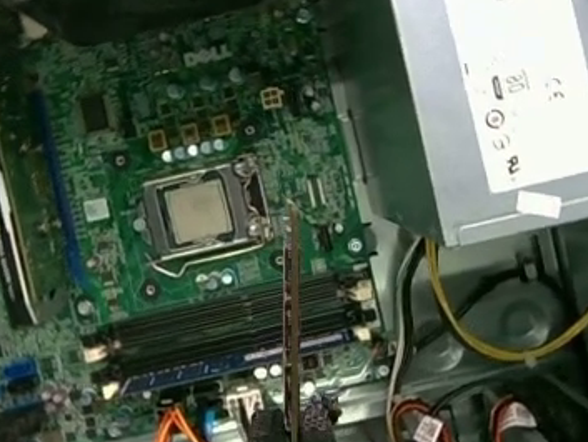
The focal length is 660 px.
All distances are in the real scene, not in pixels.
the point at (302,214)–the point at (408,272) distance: 6.7 centimeters
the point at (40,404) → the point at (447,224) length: 25.7 centimeters
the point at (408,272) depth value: 37.3 centimeters
